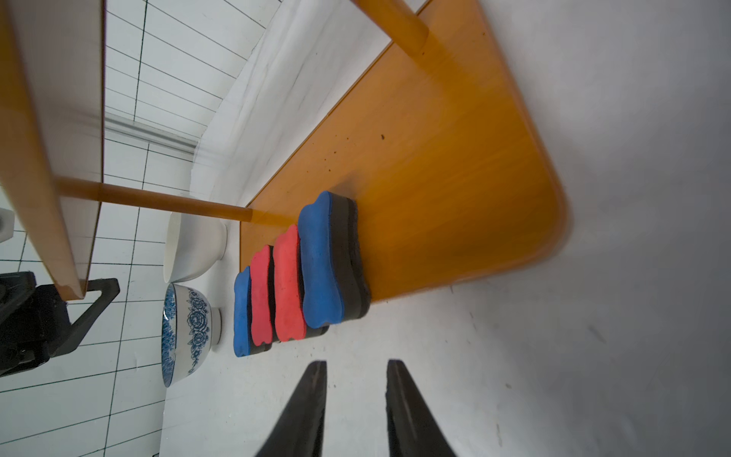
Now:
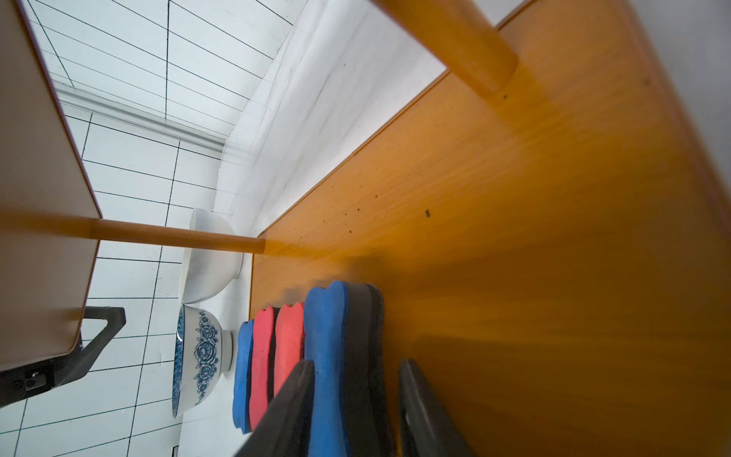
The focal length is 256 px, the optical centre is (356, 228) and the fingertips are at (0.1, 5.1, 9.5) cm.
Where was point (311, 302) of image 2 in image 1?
[303, 216]
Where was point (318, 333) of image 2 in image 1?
[310, 233]
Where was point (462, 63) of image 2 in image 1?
[400, 37]
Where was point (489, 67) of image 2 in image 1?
[414, 36]
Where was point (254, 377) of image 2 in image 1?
[255, 305]
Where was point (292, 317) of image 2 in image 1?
[288, 237]
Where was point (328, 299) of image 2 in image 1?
[317, 206]
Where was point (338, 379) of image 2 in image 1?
[328, 256]
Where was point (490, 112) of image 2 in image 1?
[415, 64]
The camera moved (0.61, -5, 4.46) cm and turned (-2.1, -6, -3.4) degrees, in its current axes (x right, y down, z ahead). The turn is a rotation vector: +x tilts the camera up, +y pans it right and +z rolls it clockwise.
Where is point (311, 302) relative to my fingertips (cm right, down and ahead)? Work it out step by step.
Match in image 1: (303, 216)
Lens distortion: small
With the camera's turn undone = (303, 216) rotated by (2.1, 6, 3.4) degrees = (331, 205)
Shift in y = 205 − 302 = -97 px
Pixels from centre = 205 − 228 = -23 px
Depth = (focal length × move down − pixels from centre × move ahead) / shift = (256 × (-5) − (-23) × 4.46) / (-97) = (-1280 − (-102.58)) / (-97) = -1177.42 / (-97) = 12.1 cm
Right of the camera ≈ -2.1 cm
Down from the camera ≈ 3.3 cm
From the fingertips = (right, down, depth) − fingertips = (-2.1, 3.3, 12.1) − (0.1, 5.1, 9.5) = (-2.2, -1.8, 2.6) cm
Between the fingers? no
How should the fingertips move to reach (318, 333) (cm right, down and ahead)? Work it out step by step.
Match in image 1: (310, 233)
Lens distortion: small
With the camera's turn undone = (310, 233) rotated by (2.1, 6, 3.4) degrees = (337, 222)
Shift in y = 222 − 333 = -111 px
Pixels from centre = 222 − 228 = -6 px
Depth = (focal length × move down − pixels from centre × move ahead) / shift = (256 × (-5) − (-6) × 4.46) / (-111) = (-1280 − (-26.76)) / (-111) = -1253.24 / (-111) = 11.3 cm
Right of the camera ≈ -1.7 cm
Down from the camera ≈ 4.3 cm
From the fingertips = (right, down, depth) − fingertips = (-1.7, 4.3, 11.3) − (0.1, 5.1, 9.5) = (-1.8, -0.8, 1.8) cm
Between the fingers? no
